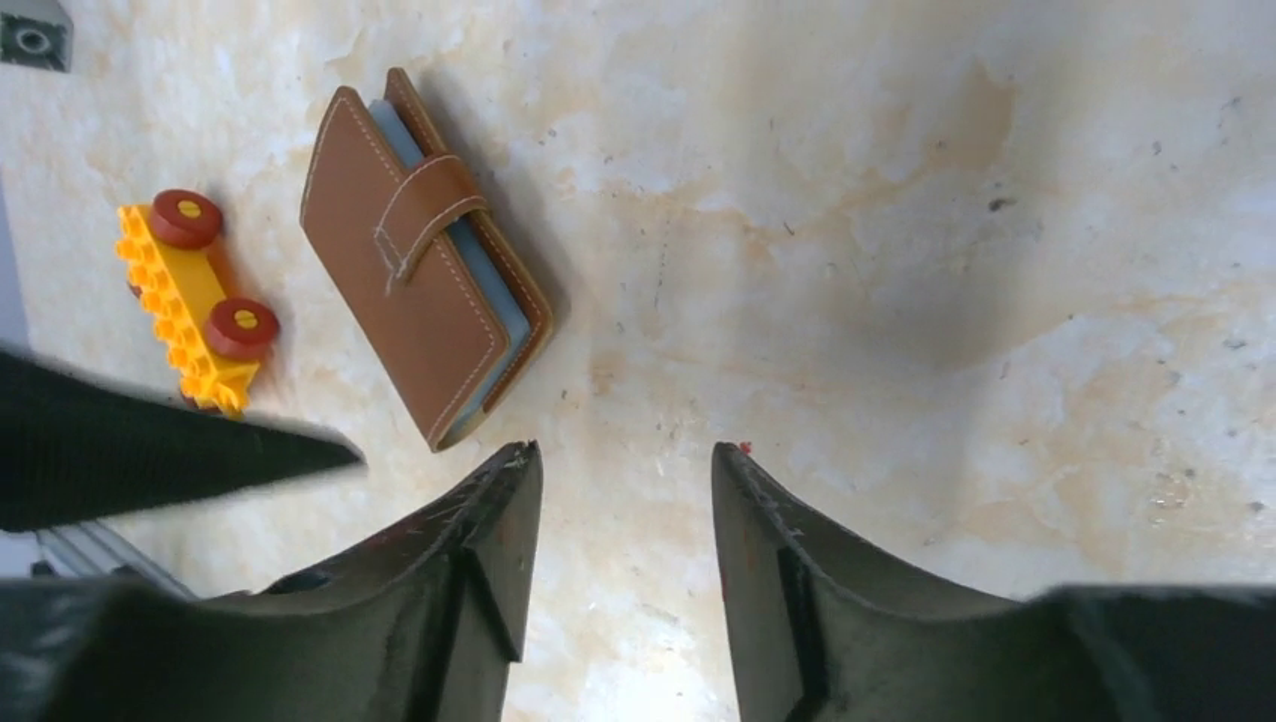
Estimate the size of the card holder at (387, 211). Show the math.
True size: about 10.7 cm
Edges: (331, 103), (501, 396)
Size in the image = sqrt((501 - 331)^2 + (396 - 103)^2) = 339 px
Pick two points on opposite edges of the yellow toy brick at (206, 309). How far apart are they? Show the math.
True size: about 9.9 cm
Edges: (154, 199), (247, 394)
Size in the image = sqrt((247 - 154)^2 + (394 - 199)^2) = 216 px
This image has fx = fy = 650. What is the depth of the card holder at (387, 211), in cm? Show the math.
Distance = focal length * true size / size in the image = 650 * 10.7 / 339 = 20.5 cm
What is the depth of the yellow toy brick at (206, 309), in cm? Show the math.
Distance = focal length * true size / size in the image = 650 * 9.9 / 216 = 29.8 cm
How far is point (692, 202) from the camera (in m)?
0.170
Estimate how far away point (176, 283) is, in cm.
29.2
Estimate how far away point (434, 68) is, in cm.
21.5
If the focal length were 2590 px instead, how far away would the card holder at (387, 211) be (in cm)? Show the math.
Distance = focal length * true size / size in the image = 2590 * 10.7 / 339 = 81.7 cm
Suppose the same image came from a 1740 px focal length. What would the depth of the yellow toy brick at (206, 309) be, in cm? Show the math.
Distance = focal length * true size / size in the image = 1740 * 9.9 / 216 = 79.8 cm
